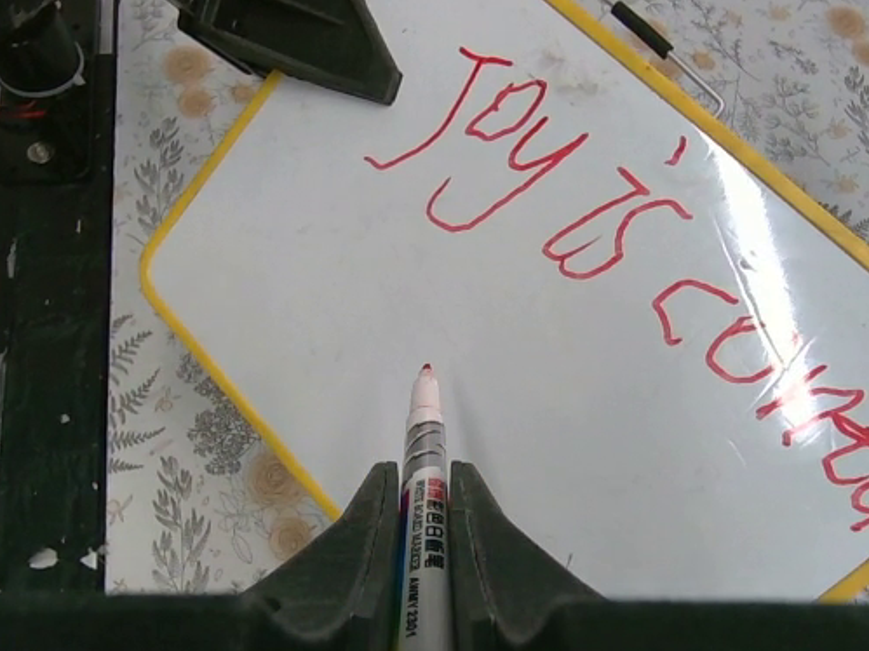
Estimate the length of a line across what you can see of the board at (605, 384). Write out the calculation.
Actual span ≈ 29.6 cm
Edges: (257, 97), (855, 590)
Apparent span = sqrt((855 - 257)^2 + (590 - 97)^2) = 775 px
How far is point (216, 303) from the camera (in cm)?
29.6
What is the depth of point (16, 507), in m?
0.428
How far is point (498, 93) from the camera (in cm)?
26.1
